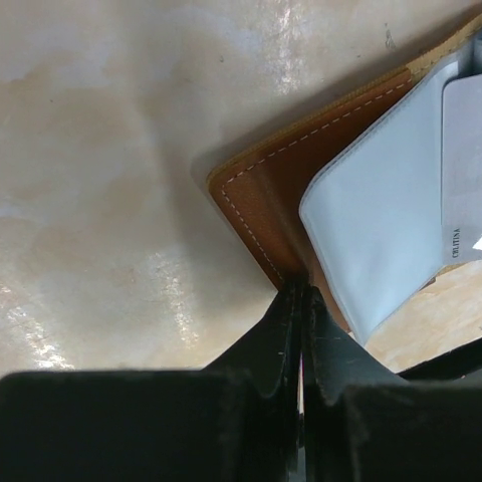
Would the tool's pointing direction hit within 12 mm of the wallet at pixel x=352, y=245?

nope

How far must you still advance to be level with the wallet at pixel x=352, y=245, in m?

0.005 m

